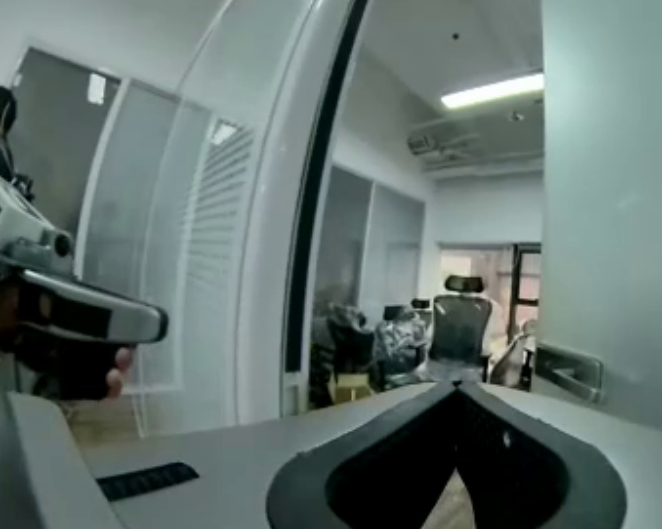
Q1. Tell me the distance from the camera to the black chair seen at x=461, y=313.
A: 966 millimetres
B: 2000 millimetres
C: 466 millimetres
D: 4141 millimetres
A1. B

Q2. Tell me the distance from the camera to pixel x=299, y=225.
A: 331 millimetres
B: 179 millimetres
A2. A

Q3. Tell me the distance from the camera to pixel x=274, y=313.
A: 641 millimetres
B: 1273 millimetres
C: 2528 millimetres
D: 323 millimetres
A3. D

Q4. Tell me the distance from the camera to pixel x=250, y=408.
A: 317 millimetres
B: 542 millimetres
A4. A

